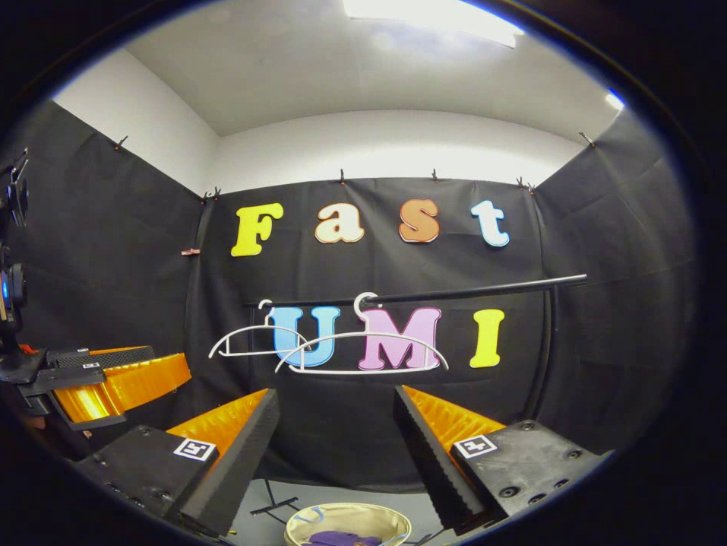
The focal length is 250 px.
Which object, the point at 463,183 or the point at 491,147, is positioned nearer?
the point at 463,183

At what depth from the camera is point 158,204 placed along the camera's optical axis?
2.827ft

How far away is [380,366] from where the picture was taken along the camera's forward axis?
35.88 inches

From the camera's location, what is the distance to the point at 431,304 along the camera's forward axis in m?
0.973

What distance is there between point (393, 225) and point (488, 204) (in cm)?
56.0

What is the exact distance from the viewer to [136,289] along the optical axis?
2.346ft

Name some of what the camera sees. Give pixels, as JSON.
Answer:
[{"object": "purple garment", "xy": [339, 538]}, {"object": "rail", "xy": [439, 294]}]

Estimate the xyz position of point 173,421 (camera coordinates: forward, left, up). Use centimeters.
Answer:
(66.8, 88.6, -82.3)

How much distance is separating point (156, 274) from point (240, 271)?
0.437 m

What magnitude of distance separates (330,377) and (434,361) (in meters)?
0.439

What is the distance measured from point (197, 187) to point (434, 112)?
90.52 inches

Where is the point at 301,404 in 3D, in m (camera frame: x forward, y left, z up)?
(0.878, 0.253, -0.650)

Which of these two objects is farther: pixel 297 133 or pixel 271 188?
pixel 297 133

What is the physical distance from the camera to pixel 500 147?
1.612 m

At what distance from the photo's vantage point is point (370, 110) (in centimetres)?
180.0

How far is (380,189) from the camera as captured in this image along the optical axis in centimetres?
117.7

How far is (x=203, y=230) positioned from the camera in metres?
1.097

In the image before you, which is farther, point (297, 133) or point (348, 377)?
point (297, 133)
